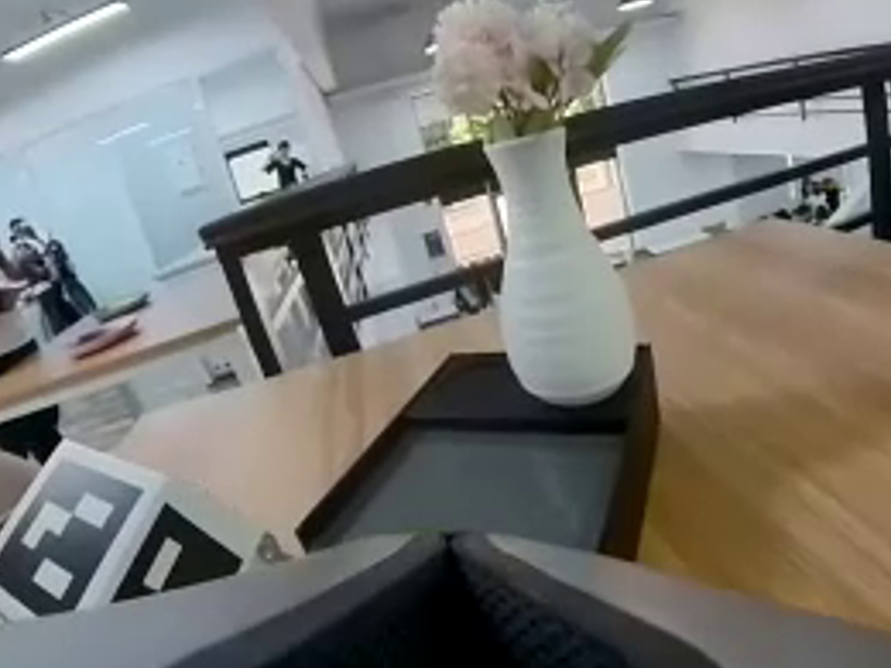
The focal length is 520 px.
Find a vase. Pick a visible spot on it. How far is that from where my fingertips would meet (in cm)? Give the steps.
Where the fingertips would meet: pixel (421, 511), depth: about 10.7 cm
Vase: pixel (563, 306), depth: about 35.9 cm
Forward = object depth - fingertip depth = 35.9 - 10.7 = 25.2 cm
Right of the fingertips: about 8.4 cm
Down from the fingertips: about -2.6 cm
Straight-line distance = sqrt(forward^2 + right^2 + down^2) = sqrt(25.2^2 + 8.4^2 + (-2.6)^2) = 26.7 cm
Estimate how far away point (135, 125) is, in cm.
483.0
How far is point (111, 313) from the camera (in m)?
1.771
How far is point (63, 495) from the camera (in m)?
0.146
